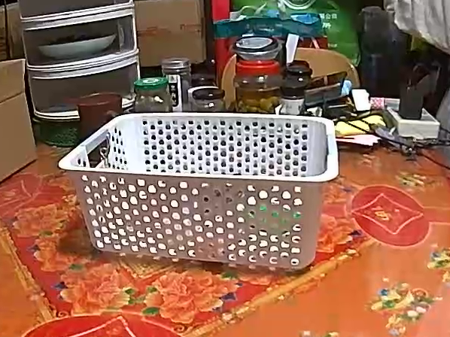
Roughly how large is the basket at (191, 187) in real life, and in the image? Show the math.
Actual size ~ 27.8 cm
Edges: (70, 180), (324, 194)
Size in the image = sqrt((324 - 70)**2 + (194 - 180)**2) = 254 px
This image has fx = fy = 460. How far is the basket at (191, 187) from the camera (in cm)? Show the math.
Depth = focal length * actual size / size in the image = 460 * 27.8 / 254 = 50.3 cm
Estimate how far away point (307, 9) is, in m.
1.24
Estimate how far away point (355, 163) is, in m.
0.78
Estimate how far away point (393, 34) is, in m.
1.27
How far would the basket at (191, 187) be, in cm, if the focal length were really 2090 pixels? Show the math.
Depth = focal length * actual size / size in the image = 2090 * 27.8 / 254 = 228.7 cm
